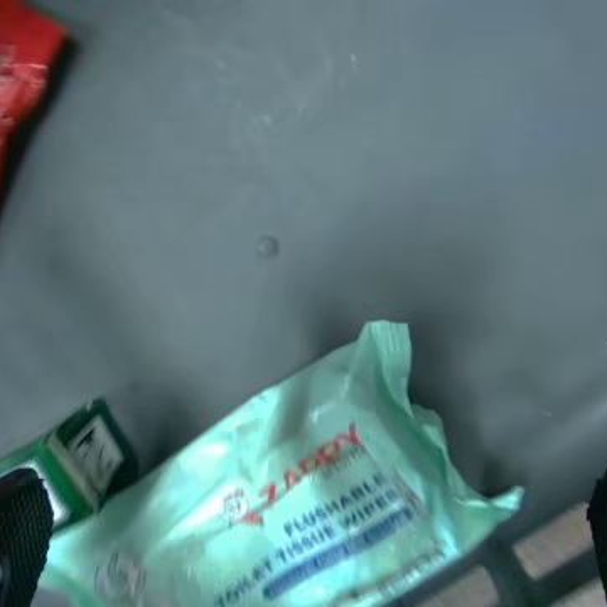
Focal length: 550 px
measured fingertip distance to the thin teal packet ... 56 mm.
